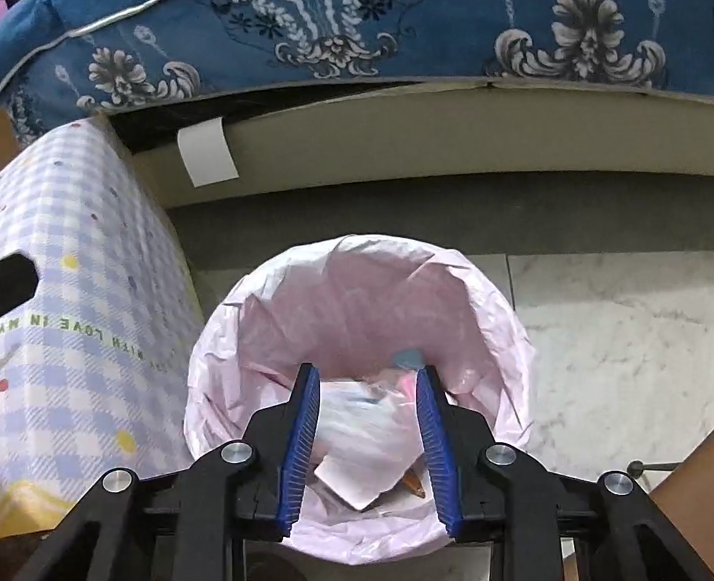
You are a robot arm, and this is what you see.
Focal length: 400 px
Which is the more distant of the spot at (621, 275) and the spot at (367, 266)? The spot at (621, 275)
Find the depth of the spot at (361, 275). 369 millimeters
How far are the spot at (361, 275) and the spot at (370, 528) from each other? 220 millimeters
